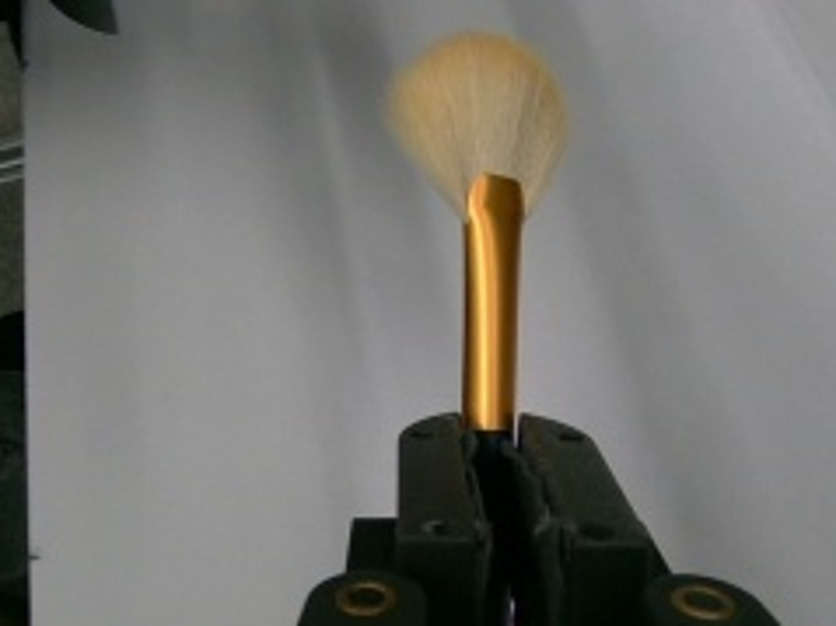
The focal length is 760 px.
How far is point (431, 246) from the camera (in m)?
0.234
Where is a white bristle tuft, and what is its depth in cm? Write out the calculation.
Pixel: (477, 113)
Opposite edges: (428, 172), (546, 74)
Size in the image = √((546 − 428)² + (172 − 74)²) = 153 px
Physical size ≈ 1.7 cm
Distance from the camera = focal length × physical size ÷ size in the image = 760 × 1.7 ÷ 153 = 8.4 cm
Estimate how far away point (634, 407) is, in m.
0.203
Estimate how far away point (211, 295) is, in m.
0.239
